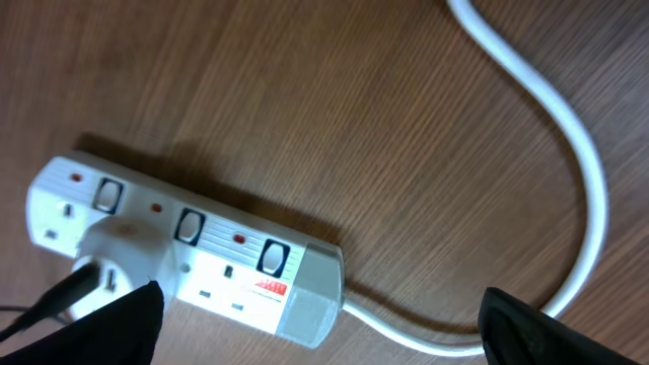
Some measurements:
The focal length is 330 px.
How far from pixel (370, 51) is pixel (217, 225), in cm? ~13.3 cm
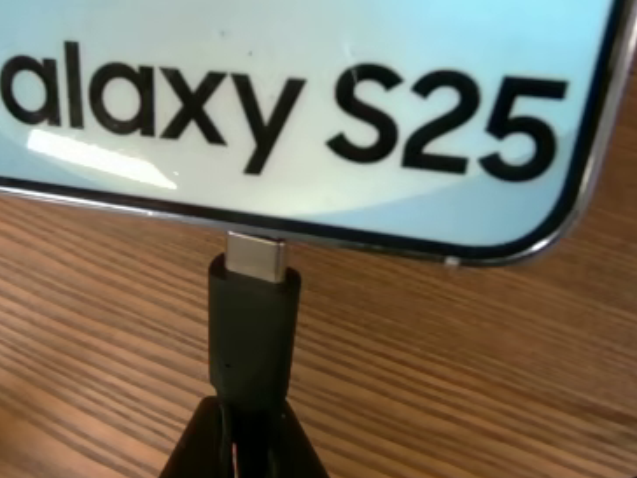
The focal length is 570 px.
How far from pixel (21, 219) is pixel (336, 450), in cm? ~19.1 cm
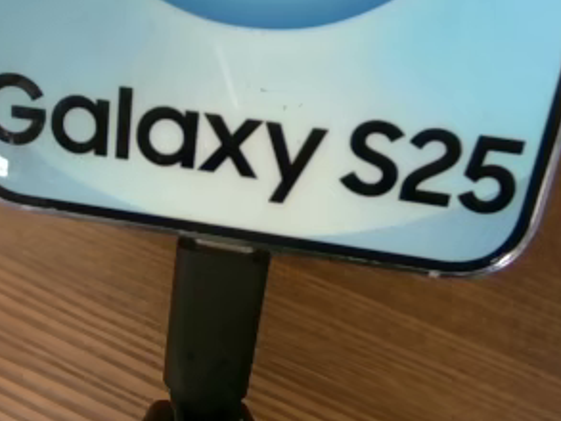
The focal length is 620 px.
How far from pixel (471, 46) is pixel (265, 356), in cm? ~20.4 cm
